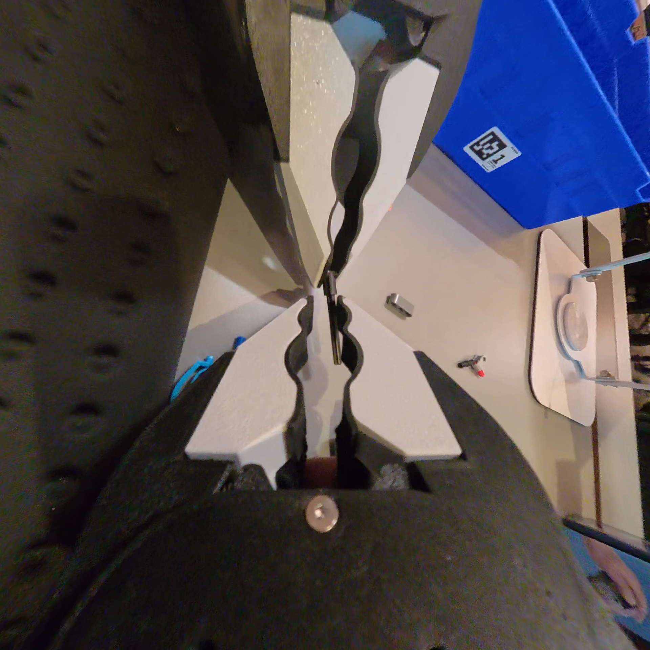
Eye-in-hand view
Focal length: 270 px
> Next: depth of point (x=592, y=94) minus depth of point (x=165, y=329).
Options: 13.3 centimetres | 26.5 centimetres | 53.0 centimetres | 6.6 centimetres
6.6 centimetres
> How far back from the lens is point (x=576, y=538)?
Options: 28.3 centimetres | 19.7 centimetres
28.3 centimetres
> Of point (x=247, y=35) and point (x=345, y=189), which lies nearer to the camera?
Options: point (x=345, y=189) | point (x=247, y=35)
point (x=247, y=35)
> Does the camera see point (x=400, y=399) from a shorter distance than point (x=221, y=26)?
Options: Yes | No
Yes
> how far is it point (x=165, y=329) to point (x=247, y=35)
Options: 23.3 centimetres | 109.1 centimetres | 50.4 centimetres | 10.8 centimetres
10.8 centimetres
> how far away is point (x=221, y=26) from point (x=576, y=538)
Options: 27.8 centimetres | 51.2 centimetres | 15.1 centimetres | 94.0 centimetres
51.2 centimetres
